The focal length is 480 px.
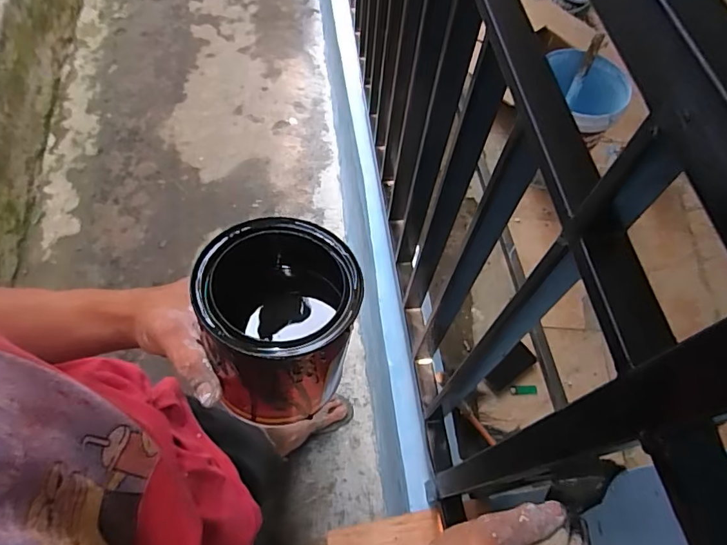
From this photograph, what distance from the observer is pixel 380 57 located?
1.01 m

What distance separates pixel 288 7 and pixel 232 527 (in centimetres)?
250.6

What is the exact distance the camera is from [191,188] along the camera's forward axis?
1.89 m

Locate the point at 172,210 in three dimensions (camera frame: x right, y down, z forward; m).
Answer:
(-0.716, -0.232, 1.821)

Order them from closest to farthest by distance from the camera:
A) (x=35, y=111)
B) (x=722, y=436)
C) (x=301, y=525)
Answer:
(x=722, y=436)
(x=301, y=525)
(x=35, y=111)

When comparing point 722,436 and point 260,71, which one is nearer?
point 722,436

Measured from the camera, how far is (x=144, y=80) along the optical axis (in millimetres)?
2130

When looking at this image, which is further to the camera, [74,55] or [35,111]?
[74,55]

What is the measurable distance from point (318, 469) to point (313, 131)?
1300 millimetres

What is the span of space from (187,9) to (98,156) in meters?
0.99

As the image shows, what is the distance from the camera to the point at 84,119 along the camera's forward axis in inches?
78.60

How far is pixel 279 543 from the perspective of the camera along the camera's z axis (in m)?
1.28

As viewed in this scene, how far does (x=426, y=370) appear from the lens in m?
0.84

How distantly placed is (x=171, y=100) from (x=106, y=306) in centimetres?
196.2

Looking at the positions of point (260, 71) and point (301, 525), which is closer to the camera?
point (301, 525)

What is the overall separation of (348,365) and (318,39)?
1618mm

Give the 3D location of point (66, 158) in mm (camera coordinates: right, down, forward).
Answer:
(-1158, -446, 1902)

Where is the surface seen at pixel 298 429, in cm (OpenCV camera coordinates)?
(-17.6, 43.1, 132.0)

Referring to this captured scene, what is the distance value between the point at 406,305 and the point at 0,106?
162.6 cm

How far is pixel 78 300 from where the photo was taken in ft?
1.26

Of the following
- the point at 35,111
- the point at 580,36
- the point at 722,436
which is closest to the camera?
the point at 722,436

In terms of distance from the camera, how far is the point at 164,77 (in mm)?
2139

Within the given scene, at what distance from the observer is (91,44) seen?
2.23 metres
